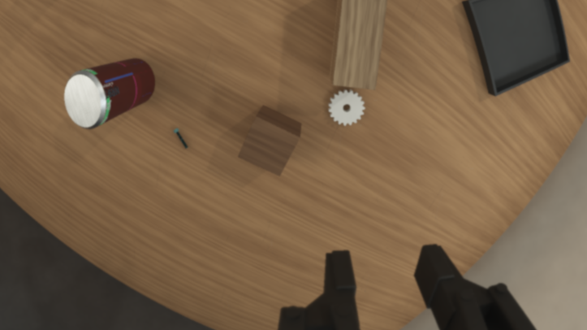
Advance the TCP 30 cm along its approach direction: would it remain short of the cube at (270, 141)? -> nope
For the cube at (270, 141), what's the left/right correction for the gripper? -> Should be 7 cm to the left.
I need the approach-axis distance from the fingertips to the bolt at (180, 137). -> 28 cm more.
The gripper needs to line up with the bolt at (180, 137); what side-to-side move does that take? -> Looks like 20 cm to the left.
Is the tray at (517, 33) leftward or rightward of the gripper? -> Right, that's it.
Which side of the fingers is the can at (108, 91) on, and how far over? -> For the can at (108, 91): 24 cm to the left.
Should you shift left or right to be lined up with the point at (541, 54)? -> Right, no doubt.
